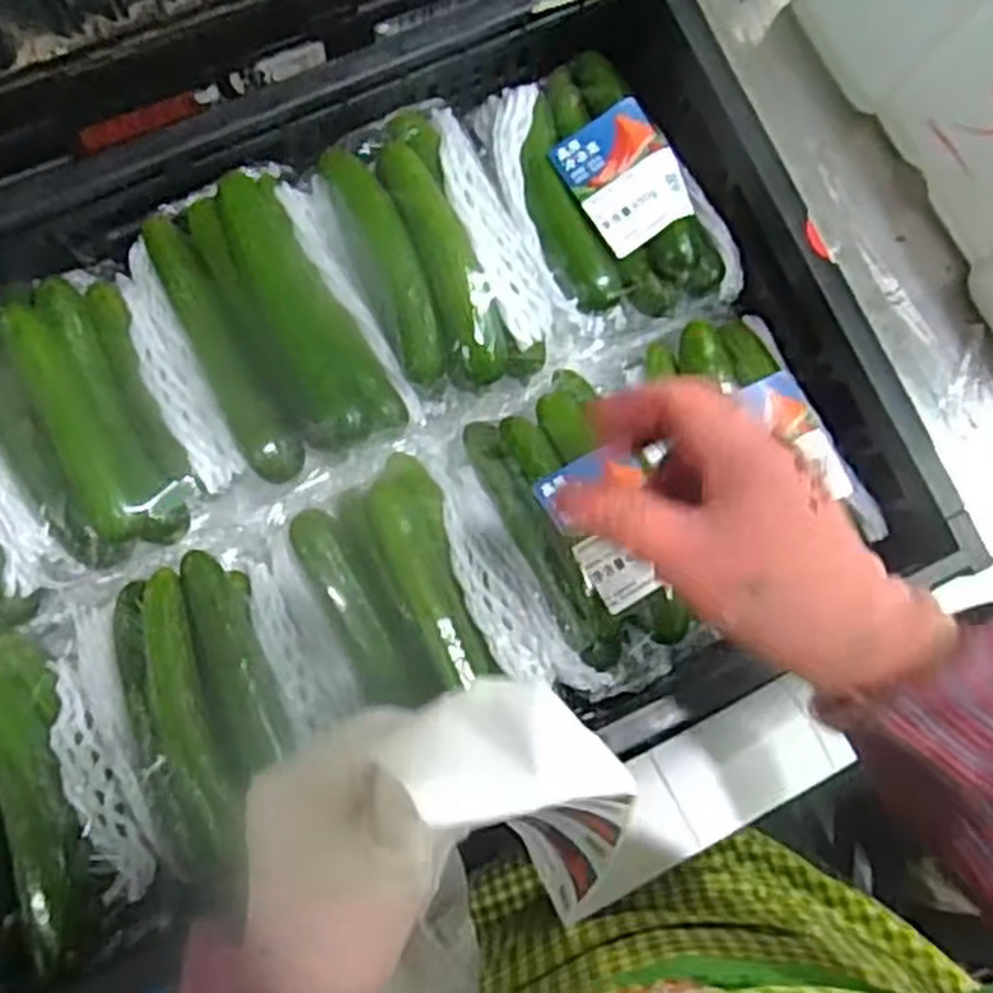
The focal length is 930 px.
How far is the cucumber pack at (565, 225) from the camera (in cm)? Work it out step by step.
Edges: (539, 81), (671, 316)
Actual size ≈ 15.7 cm
Apparent size = sqrt((671 - 539)^2 + (316 - 81)^2) = 270 px
Depth = focal length * actual size / apparent size = 930 * 15.7 / 270 = 54.1 cm
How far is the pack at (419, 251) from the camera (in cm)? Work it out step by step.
Edges: (389, 118), (525, 380)
Actual size ≈ 16.8 cm
Apparent size = sqrt((525 - 389)^2 + (380 - 118)^2) = 295 px
Depth = focal length * actual size / apparent size = 930 * 16.8 / 295 = 53.0 cm
